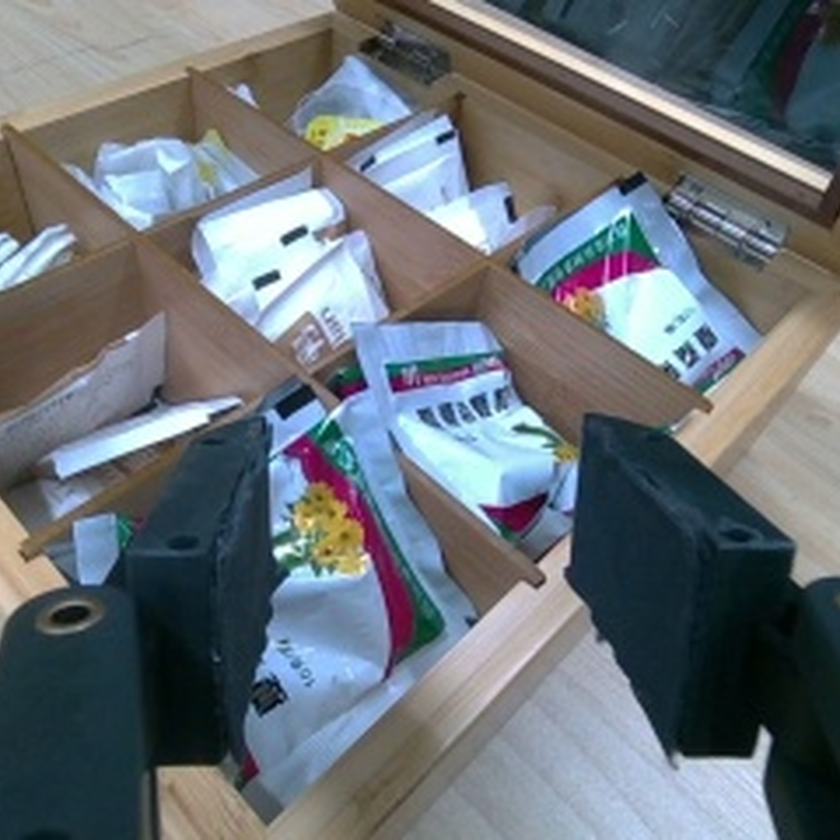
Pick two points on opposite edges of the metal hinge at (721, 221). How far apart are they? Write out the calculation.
Real size ≈ 3.6 cm
Opposite edges: (671, 196), (777, 249)
Apparent size = sqrt((777 - 671)^2 + (249 - 196)^2) = 119 px
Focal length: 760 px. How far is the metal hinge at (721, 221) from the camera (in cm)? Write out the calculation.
Depth = focal length * real size / apparent size = 760 * 3.6 / 119 = 23.0 cm
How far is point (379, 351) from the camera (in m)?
0.178
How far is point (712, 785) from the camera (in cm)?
20.1
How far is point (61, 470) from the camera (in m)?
0.177
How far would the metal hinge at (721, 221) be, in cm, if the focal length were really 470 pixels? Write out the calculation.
Depth = focal length * real size / apparent size = 470 * 3.6 / 119 = 14.2 cm
